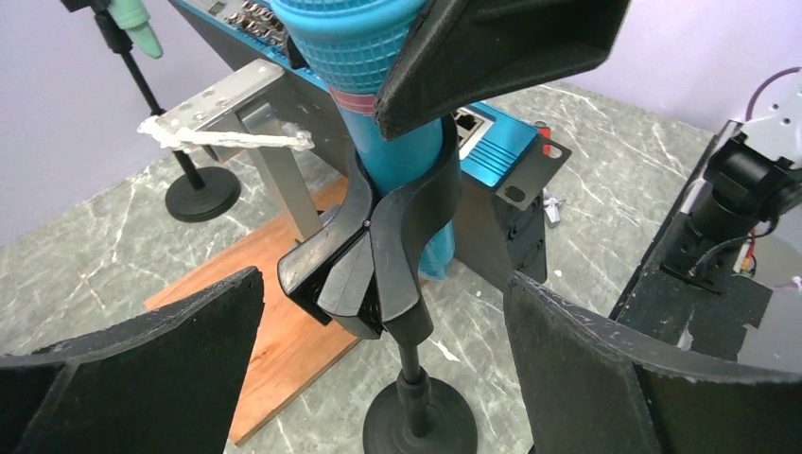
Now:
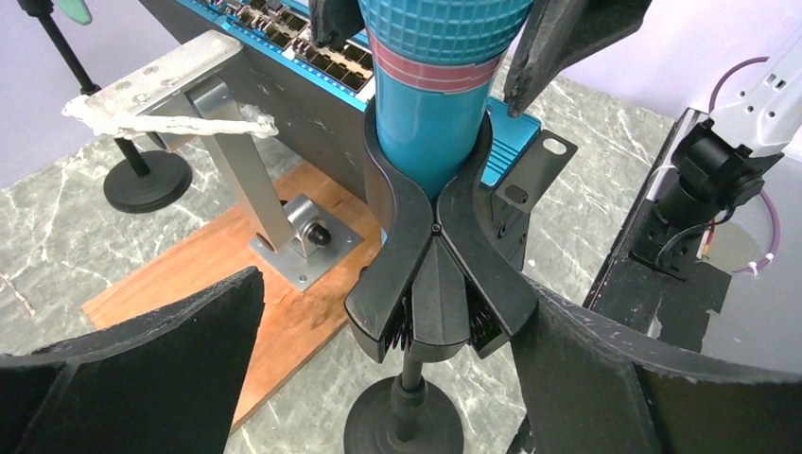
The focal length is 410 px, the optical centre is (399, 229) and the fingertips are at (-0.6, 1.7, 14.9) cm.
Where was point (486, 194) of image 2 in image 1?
[489, 194]
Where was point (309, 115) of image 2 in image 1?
[341, 131]
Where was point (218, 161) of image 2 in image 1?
[263, 174]
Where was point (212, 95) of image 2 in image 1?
[258, 113]
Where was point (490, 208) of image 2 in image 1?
[494, 208]
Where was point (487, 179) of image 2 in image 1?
[488, 180]
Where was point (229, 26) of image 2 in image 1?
[273, 54]
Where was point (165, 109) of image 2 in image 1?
[218, 126]
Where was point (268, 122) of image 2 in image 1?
[305, 137]
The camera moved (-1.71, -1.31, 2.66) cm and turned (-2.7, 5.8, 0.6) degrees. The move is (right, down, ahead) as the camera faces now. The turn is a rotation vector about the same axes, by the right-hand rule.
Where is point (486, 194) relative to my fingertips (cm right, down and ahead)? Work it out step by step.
Same point in image 1: (489, 194)
Lens distortion: small
Without the rotation = (489, 194) rotated by (2.7, -5.8, -0.6) degrees = (446, 174)
Disparity in x = 446 - 486 = -40 px
Pixels from centre = 446 - 399 = 47 px
Depth = (focal length × move right - pixels from centre × move ahead) / disparity = (410 × (-1.71) - 47 × 2.66) / (-40) = (-701.1 - 125.02) / (-40) = -826.12 / (-40) = 20.7 cm
Right of the camera = (x - centre x) × depth / focal length = (486 - 399) × 20.7 / 410 = 4.4 cm
Down from the camera = (y - centre y) × depth / focal length = (194 - 229) × 20.7 / 410 = -1.8 cm
Offset = (right, down, depth) - fingertips = (4.4, -1.8, 20.7) - (-0.6, 1.7, 14.9) = (5.0, -3.5, 5.8) cm
Would closing now pinch that exact spot? no
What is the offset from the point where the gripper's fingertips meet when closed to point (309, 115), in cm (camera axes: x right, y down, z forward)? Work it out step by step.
Same point in image 1: (341, 131)
Lens distortion: small, but the point shifts too little to triangulate reliably
Depth by eye ≈ 32.8 cm
Right of the camera = (x - centre x) × depth / focal length = (309 - 399) × 32.8 / 410 = -7.2 cm
Down from the camera = (y - centre y) × depth / focal length = (115 - 229) × 32.8 / 410 = -9.1 cm
Offset = (right, down, depth) - fingertips = (-7.2, -9.1, 32.8) - (-0.6, 1.7, 14.9) = (-6.6, -10.8, 17.9) cm
Would closing now pinch that exact spot? no
